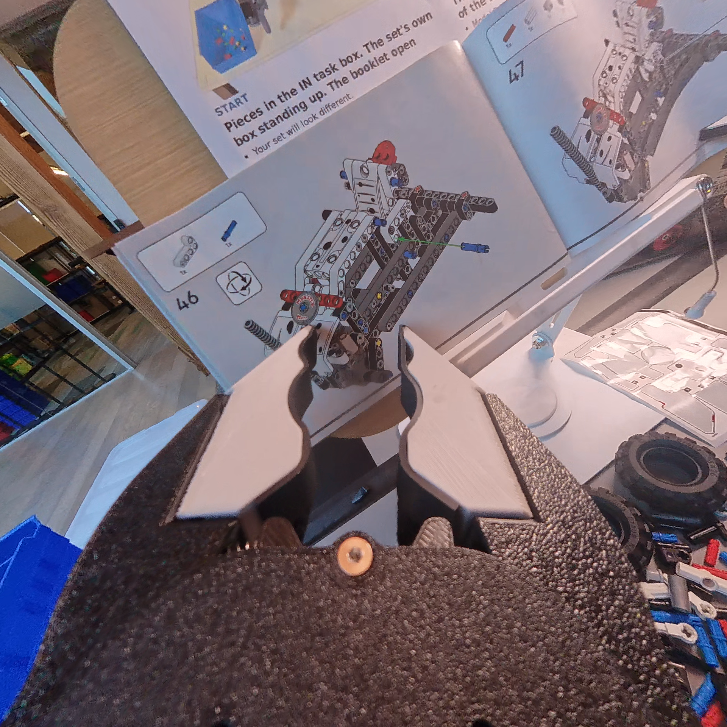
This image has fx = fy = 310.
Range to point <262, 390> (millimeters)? That's 96mm.
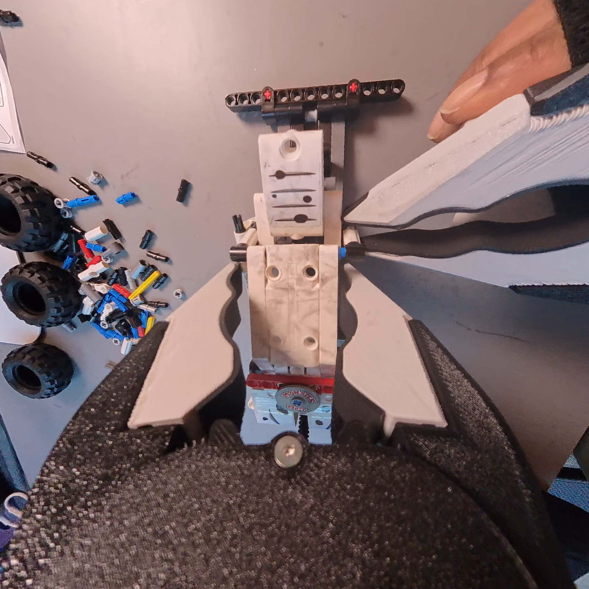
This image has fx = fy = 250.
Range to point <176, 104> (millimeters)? That's 166mm.
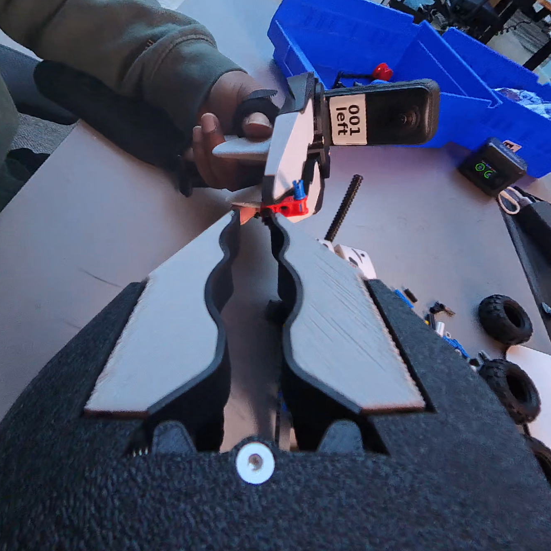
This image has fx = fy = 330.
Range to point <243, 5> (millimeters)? That's 530mm.
